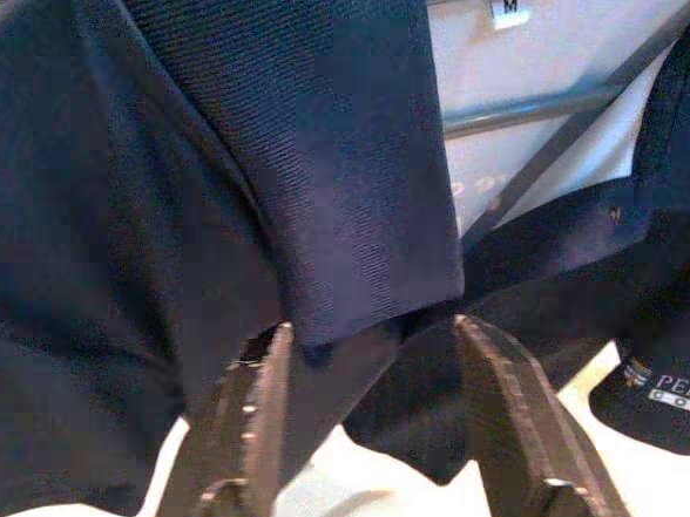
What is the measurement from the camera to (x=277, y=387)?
0.284 ft

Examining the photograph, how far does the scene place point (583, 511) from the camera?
6.4cm

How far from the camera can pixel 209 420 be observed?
0.076m

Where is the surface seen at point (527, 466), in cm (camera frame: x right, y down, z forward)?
(2.7, 3.1, 7.1)

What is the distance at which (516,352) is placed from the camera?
9.2cm

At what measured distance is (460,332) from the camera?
103 millimetres

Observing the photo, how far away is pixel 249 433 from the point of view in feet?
0.235

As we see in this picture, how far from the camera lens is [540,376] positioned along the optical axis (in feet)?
0.275

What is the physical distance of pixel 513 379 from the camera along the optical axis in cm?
8.4

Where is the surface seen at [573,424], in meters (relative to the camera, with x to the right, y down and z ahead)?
(0.036, 0.026, 0.075)

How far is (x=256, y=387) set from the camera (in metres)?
0.081
